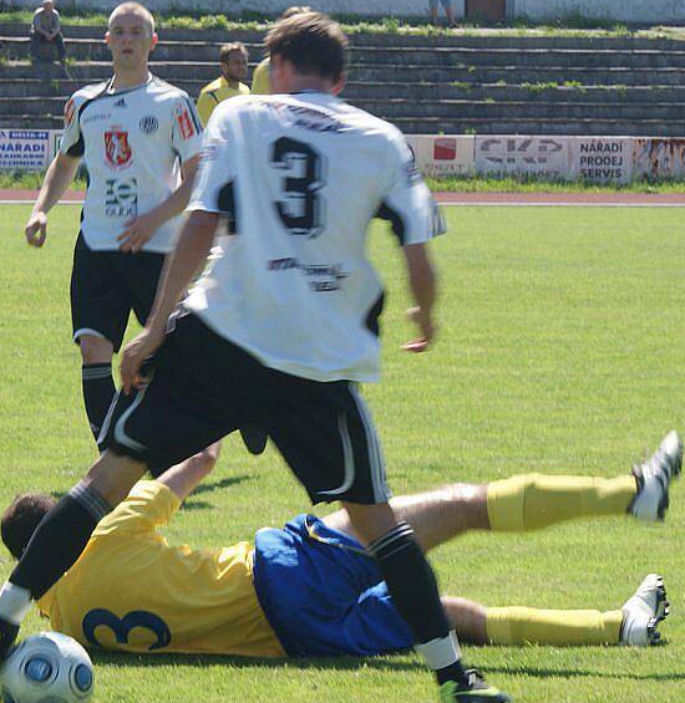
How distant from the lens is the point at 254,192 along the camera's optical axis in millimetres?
8927

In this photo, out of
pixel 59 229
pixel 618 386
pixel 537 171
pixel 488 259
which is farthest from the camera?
pixel 537 171

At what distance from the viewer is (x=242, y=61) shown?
25.4m

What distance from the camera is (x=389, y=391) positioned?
70.6 ft

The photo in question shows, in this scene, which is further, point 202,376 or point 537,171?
point 537,171

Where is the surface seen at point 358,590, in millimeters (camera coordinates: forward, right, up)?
(10281, 49, -749)

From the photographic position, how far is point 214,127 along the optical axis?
356 inches

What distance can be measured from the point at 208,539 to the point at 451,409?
6.72m

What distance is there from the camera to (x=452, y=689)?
9092 millimetres

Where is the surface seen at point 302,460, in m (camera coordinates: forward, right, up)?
(9.22, -0.11, -0.31)

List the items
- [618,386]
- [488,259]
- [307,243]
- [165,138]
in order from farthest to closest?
1. [488,259]
2. [618,386]
3. [165,138]
4. [307,243]

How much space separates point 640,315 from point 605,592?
17400 millimetres

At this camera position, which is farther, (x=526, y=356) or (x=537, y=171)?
(x=537, y=171)

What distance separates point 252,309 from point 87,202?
6.22 meters

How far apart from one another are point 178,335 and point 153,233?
170 inches

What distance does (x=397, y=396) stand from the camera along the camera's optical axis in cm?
2116

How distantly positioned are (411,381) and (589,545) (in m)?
9.06

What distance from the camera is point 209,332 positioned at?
9.09m

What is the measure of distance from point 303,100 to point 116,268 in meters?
5.75

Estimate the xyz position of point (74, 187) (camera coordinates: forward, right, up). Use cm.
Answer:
(6377, -521, 319)

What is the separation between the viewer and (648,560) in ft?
42.1

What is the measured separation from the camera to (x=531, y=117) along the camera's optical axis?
77729 millimetres

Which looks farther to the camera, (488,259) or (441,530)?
(488,259)
